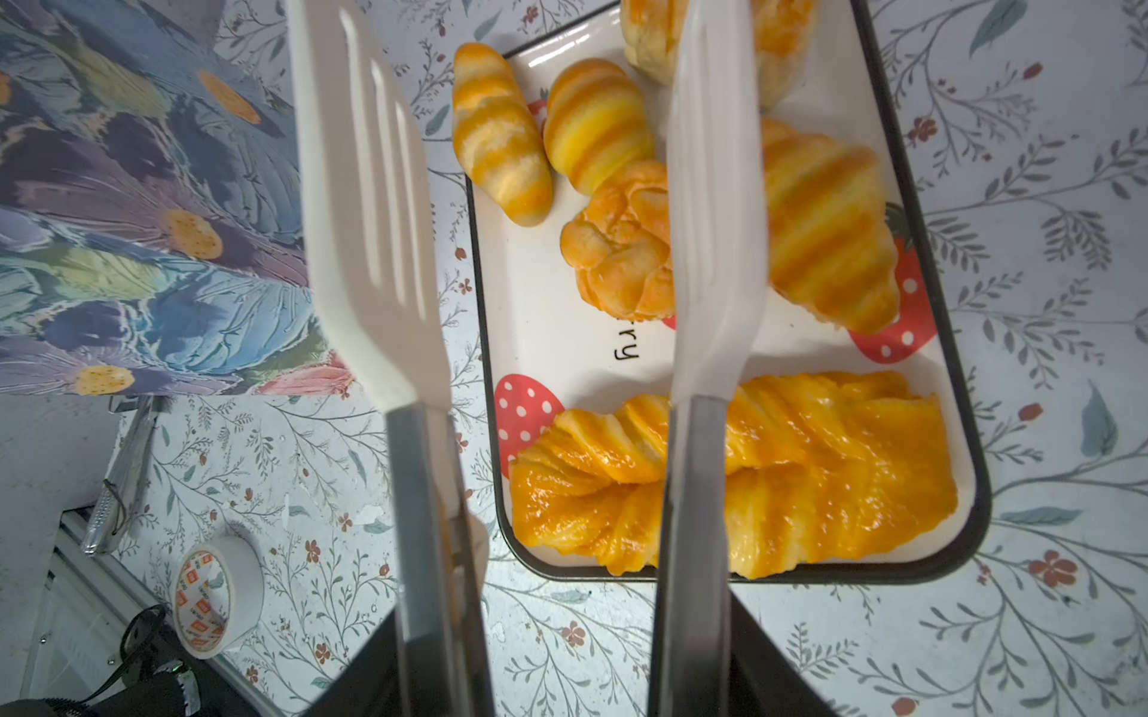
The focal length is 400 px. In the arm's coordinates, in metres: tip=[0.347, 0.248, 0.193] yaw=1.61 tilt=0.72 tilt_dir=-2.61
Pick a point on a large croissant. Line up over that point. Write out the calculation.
Large croissant: at (826, 236)
Going straight down, the gripper lands at: (565, 577)
Offset right in the image ~ 0.087 m
Offset up in the image ~ 0.115 m
Image right, in the arm's axes = (cos(yaw), sin(yaw)) = (cos(1.61), sin(1.61)) = (-0.039, 0.999)
Image up, in the arm's axes = (-sin(yaw), cos(yaw)) = (-0.999, -0.039)
Move = offset right * image right + offset up * image up = 0.087 * (-0.039, 0.999) + 0.115 * (-0.999, -0.039) = (-0.118, 0.082) m
New position = tip + move = (0.347, 0.248) + (-0.118, 0.082) = (0.229, 0.330) m
Length of the move = sqrt((-0.118)**2 + 0.082**2) = 0.144 m
Lined up to begin with (within 0.02 m)? 0.144 >= 0.02, so no
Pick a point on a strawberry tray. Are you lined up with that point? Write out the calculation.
Strawberry tray: at (972, 447)
Going straight down, the gripper lands at: (565, 577)
Offset right in the image ~ 0.145 m
Offset up in the image ~ 0.019 m
Image right, in the arm's axes = (cos(yaw), sin(yaw)) = (cos(1.61), sin(1.61)) = (-0.039, 0.999)
Image up, in the arm's axes = (-sin(yaw), cos(yaw)) = (-0.999, -0.039)
Move = offset right * image right + offset up * image up = 0.145 * (-0.039, 0.999) + 0.019 * (-0.999, -0.039) = (-0.025, 0.144) m
New position = tip + move = (0.347, 0.248) + (-0.025, 0.144) = (0.322, 0.392) m
Length of the move = sqrt((-0.025)**2 + 0.144**2) = 0.146 m
Lined up (within 0.02 m)? 0.146 >= 0.02, so no
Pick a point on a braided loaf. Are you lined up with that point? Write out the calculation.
Braided loaf: at (808, 478)
Going straight down, the gripper lands at: (565, 577)
Offset right in the image ~ 0.071 m
Offset up in the image ~ 0.005 m
Image right, in the arm's axes = (cos(yaw), sin(yaw)) = (cos(1.61), sin(1.61)) = (-0.039, 0.999)
Image up, in the arm's axes = (-sin(yaw), cos(yaw)) = (-0.999, -0.039)
Move = offset right * image right + offset up * image up = 0.071 * (-0.039, 0.999) + 0.005 * (-0.999, -0.039) = (-0.008, 0.071) m
New position = tip + move = (0.347, 0.248) + (-0.008, 0.071) = (0.339, 0.319) m
Length of the move = sqrt((-0.008)**2 + 0.071**2) = 0.071 m
Lined up (within 0.02 m)? 0.071 >= 0.02, so no
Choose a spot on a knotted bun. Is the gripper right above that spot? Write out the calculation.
Knotted bun: at (621, 248)
Going straight down, the gripper lands at: (565, 577)
Offset right in the image ~ -0.015 m (measured parallel to the ground, though from here the point appears right of the landing spot)
Offset up in the image ~ 0.124 m
Image right, in the arm's axes = (cos(yaw), sin(yaw)) = (cos(1.61), sin(1.61)) = (-0.039, 0.999)
Image up, in the arm's axes = (-sin(yaw), cos(yaw)) = (-0.999, -0.039)
Move = offset right * image right + offset up * image up = -0.015 * (-0.039, 0.999) + 0.124 * (-0.999, -0.039) = (-0.123, -0.020) m
New position = tip + move = (0.347, 0.248) + (-0.123, -0.020) = (0.224, 0.228) m
Length of the move = sqrt((-0.123)**2 + (-0.020)**2) = 0.125 m
Lined up (within 0.02 m)? 0.125 >= 0.02, so no
